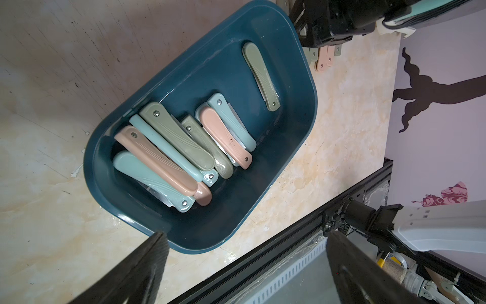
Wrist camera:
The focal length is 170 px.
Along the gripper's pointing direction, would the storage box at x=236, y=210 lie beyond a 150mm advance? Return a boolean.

False

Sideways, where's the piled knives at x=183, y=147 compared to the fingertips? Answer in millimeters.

65mm to the left.

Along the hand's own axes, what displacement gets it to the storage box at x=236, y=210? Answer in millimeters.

9mm to the left, 66mm down, 87mm forward.

